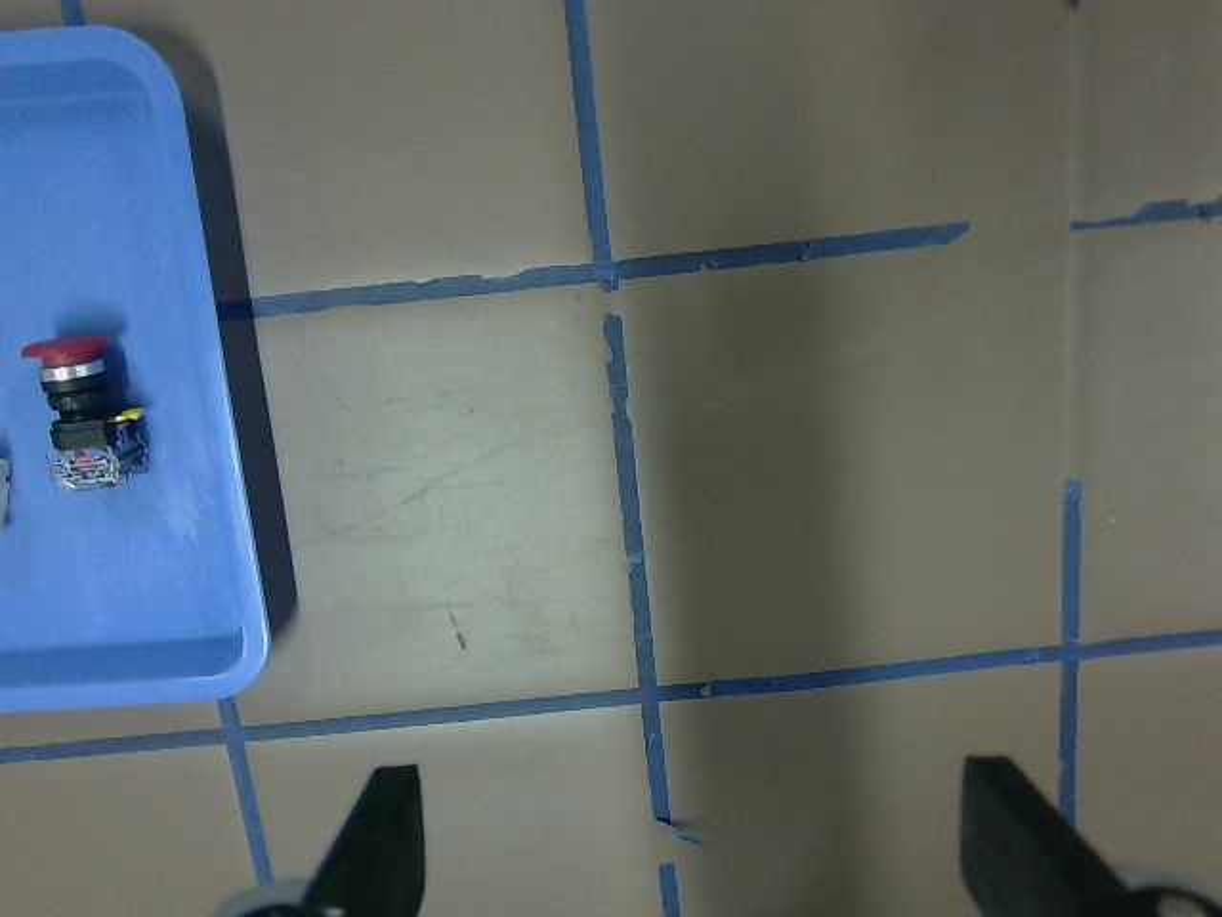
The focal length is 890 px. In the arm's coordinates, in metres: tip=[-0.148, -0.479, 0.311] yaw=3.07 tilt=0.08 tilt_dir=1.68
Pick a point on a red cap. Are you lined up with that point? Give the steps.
Red cap: at (65, 352)
Going straight down, the gripper lands at: (634, 457)
Gap right in the image ≈ -0.274 m
Gap up in the image ≈ 0.066 m
Image right, in the arm's axes = (cos(yaw), sin(yaw)) = (cos(3.07), sin(3.07)) = (-0.997, 0.072)
Image up, in the arm's axes = (-sin(yaw), cos(yaw)) = (-0.072, -0.997)
Move = gap right · image right + gap up · image up = -0.274 · (-0.997, 0.072) + 0.066 · (-0.072, -0.997) = (0.268, -0.086) m
Target = tip + move = (-0.148, -0.479) + (0.268, -0.086) = (0.120, -0.565) m
Distance to move = √(0.268² + (-0.086)²) = 0.281 m
Lined up (within 0.02 m)? 0.281 ≥ 0.02, so no
